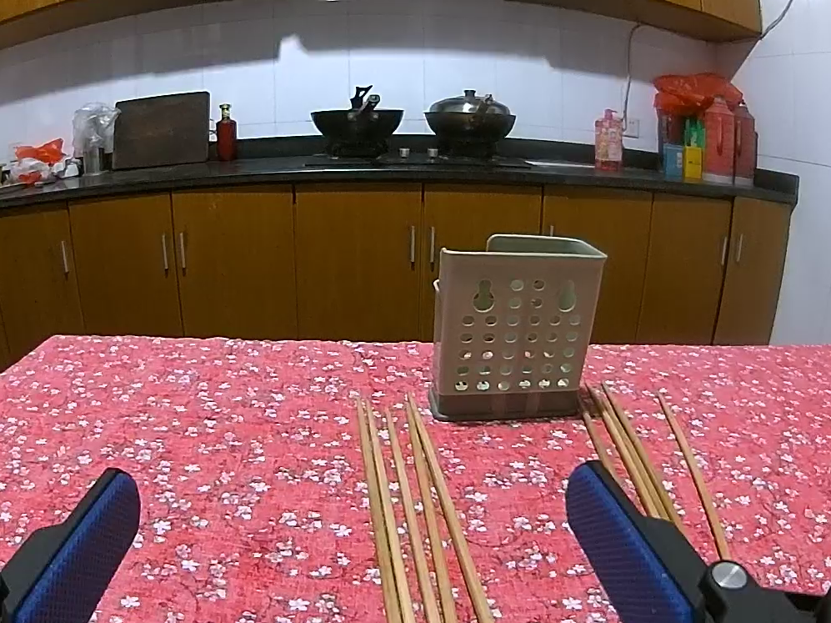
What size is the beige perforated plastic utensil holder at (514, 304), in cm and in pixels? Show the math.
Real span ≈ 15.6 cm
Edge pixels: (513, 418), (522, 235)
Span in the image = sqrt((522 - 513)^2 + (418 - 235)^2) = 183 px
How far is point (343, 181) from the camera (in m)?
1.46
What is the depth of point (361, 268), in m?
1.54
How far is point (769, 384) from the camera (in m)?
0.45
